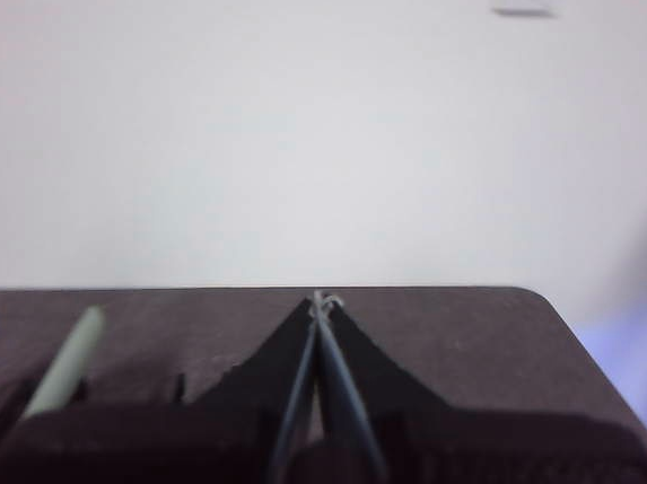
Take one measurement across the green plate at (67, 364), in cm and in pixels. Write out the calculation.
Real size ≈ 3.3 cm
Edge pixels: (54, 359), (84, 376)
Size in the image = sqrt((84 - 54)^2 + (376 - 359)^2) = 34 px
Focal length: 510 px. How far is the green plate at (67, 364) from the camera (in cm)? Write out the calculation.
Distance = focal length * real size / size in the image = 510 * 3.3 / 34 = 49.5 cm
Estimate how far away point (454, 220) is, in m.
0.86
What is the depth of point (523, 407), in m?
0.66
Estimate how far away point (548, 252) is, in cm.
88.0
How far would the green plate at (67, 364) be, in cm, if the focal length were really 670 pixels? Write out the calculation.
Distance = focal length * real size / size in the image = 670 * 3.3 / 34 = 65.0 cm
